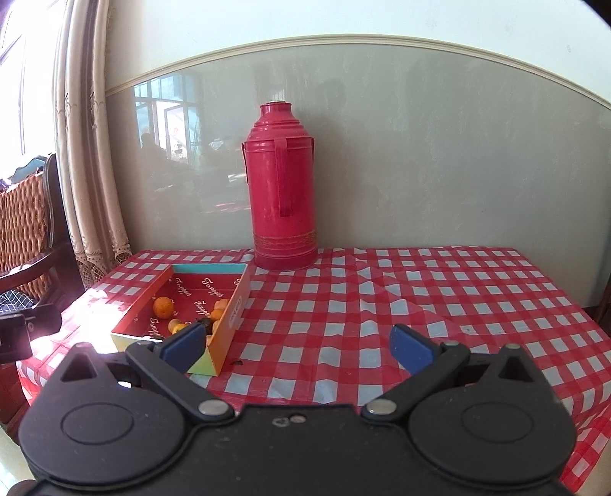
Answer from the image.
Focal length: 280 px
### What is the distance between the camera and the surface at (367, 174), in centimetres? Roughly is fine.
66

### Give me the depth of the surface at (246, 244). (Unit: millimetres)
773

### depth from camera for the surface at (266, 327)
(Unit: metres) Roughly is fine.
0.44

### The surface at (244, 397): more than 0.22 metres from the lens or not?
yes

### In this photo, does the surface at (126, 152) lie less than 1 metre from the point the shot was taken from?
yes

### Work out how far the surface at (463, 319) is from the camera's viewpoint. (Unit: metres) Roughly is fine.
0.41

